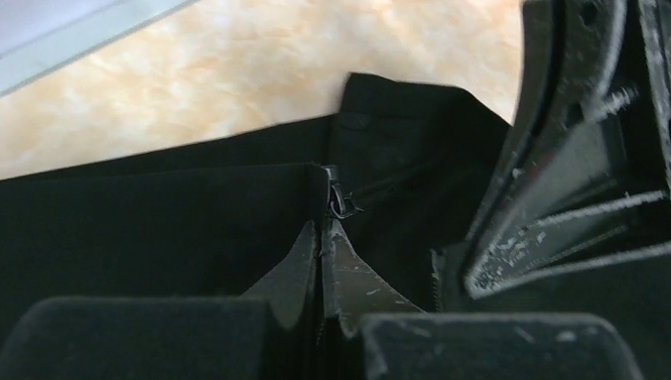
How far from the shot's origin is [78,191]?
0.228 metres

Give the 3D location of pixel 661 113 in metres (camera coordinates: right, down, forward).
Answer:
(0.108, -0.025, 0.142)

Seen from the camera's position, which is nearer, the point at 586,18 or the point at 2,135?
the point at 586,18

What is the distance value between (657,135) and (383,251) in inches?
5.91

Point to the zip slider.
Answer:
(338, 202)

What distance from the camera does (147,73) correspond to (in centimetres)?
25.7

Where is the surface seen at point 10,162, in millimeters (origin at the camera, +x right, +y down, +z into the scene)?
(-173, -15, 220)

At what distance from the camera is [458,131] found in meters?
0.303

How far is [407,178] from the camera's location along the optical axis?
0.282m

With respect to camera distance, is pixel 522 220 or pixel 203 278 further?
pixel 203 278

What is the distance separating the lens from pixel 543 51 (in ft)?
0.533

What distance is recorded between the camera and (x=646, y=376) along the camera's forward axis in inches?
11.53

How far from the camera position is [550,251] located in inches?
6.82

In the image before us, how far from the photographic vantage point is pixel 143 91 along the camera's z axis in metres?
0.253

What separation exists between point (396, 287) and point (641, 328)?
7.23 inches

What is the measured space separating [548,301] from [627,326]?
7.1 cm

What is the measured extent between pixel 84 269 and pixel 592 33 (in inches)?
10.01

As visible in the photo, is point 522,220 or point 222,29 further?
point 222,29
